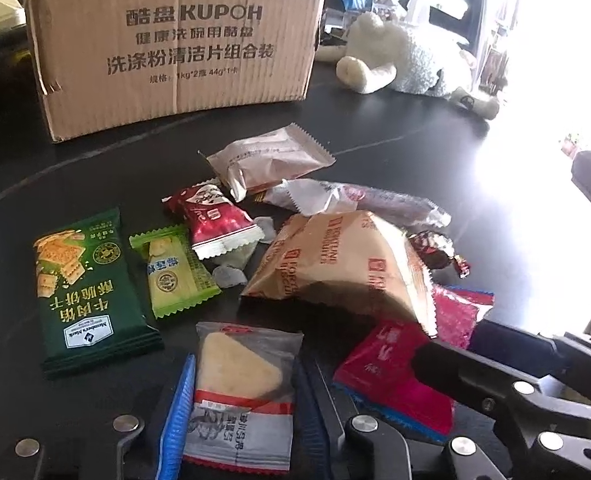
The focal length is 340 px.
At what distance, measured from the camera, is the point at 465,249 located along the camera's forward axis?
217 mm

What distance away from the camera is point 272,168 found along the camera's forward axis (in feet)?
0.616

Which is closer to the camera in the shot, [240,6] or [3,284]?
[3,284]

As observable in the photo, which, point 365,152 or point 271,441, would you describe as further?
point 365,152

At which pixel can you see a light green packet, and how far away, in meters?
(172,271), 0.141 meters

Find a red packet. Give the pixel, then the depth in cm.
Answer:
[216,219], 15.1 cm

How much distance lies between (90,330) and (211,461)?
7.0cm

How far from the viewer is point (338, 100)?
13.65 inches

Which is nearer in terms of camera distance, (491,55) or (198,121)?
(198,121)

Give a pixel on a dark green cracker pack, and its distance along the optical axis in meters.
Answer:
(84, 287), 0.124 meters

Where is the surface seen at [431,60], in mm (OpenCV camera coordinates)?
(198, -253, 399)

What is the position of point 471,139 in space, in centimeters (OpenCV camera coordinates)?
(23.1, -13.3, 38.1)

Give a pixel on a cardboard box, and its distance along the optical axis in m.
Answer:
(177, 30), 0.197 m

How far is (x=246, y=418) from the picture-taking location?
10.2 cm

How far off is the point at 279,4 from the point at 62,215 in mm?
223

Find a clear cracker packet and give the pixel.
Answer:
(243, 386)

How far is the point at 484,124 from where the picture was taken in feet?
1.501

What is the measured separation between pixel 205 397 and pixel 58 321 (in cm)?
7.0

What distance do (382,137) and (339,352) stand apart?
8.97 inches

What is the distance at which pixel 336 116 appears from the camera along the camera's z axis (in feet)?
1.025

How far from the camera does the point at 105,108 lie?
8.14 inches

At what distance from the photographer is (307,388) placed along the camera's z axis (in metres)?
0.095
